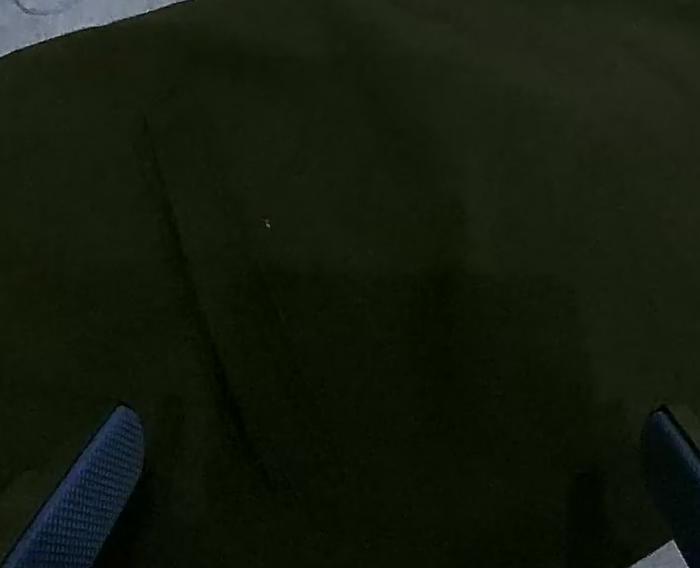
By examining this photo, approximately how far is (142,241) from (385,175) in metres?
0.068

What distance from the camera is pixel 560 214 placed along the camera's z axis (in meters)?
0.165

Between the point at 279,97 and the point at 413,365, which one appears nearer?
the point at 413,365

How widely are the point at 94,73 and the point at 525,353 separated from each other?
0.151 m

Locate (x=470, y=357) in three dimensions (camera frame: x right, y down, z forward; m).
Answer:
(0.029, 0.018, 0.146)

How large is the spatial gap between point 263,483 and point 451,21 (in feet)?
0.527

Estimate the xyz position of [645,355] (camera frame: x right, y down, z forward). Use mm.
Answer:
(79, 21, 150)

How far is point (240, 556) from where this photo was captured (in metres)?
0.122

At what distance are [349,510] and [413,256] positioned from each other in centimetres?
6.6

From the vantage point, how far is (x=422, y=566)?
12.5cm

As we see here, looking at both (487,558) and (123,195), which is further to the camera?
(123,195)

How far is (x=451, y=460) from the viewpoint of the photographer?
136 mm

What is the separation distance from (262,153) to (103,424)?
0.089m

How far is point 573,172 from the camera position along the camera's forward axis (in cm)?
17.2

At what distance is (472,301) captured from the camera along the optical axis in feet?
0.500

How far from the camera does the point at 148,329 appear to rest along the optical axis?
143 millimetres

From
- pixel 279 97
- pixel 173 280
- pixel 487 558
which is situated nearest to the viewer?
pixel 487 558

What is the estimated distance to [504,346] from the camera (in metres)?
0.148

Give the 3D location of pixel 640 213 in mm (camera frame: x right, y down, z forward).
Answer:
(88, -20, 169)

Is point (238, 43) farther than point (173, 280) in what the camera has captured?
Yes

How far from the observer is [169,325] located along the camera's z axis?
144 mm

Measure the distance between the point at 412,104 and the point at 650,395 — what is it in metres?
0.108

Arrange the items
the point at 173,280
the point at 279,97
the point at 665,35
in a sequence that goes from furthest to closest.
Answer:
the point at 665,35, the point at 279,97, the point at 173,280
